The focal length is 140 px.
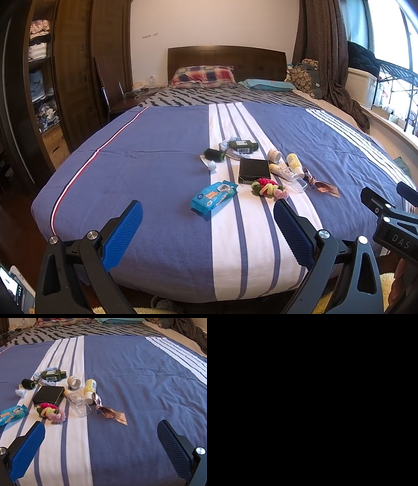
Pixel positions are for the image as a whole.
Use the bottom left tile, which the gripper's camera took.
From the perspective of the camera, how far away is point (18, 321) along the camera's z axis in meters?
1.550

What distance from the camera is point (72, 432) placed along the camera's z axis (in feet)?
0.876

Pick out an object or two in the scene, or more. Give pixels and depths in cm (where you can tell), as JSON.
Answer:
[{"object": "crumpled white scrap", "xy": [21, 392], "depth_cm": 34.9}, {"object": "dark spool", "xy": [28, 384], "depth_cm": 38.5}, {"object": "black box", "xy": [48, 396], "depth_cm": 33.4}, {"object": "brown wrapper", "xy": [113, 413], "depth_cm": 29.0}, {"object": "blue striped blanket", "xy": [156, 375], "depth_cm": 46.1}, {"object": "clear plastic case", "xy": [83, 410]}]

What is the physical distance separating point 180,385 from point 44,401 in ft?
1.383

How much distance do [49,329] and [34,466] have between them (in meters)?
1.444

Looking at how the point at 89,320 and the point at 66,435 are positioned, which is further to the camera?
the point at 89,320

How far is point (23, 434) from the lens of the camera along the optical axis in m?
0.257

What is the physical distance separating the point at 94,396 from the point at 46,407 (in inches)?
4.56

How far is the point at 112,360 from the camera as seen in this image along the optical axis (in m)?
0.545

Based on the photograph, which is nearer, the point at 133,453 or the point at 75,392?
the point at 133,453

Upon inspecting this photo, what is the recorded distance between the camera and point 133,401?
0.339 meters

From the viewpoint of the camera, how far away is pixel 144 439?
256 mm

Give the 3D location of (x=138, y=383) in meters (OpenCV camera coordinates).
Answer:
(0.107, -0.055, 0.407)

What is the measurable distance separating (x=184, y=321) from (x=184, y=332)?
0.142m

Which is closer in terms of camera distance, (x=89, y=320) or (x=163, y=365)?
(x=163, y=365)

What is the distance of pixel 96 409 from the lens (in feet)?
1.002

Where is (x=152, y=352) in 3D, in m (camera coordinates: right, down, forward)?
(0.253, -0.247, 0.652)

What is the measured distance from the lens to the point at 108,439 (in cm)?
25.8
